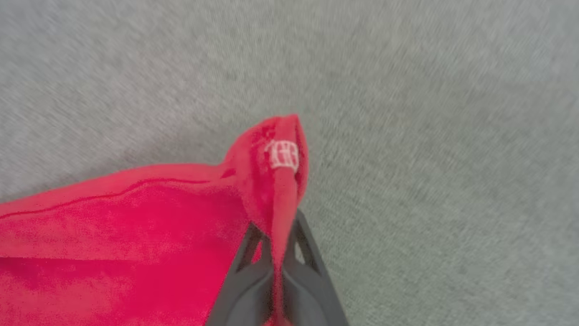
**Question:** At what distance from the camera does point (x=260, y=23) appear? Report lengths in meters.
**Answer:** 0.162

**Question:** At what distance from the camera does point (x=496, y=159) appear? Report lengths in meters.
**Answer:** 0.161

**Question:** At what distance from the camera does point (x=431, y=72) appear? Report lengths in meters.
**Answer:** 0.164

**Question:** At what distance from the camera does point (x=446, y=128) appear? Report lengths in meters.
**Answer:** 0.161

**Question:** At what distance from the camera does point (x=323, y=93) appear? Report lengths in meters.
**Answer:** 0.160

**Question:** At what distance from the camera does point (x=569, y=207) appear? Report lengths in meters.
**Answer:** 0.162

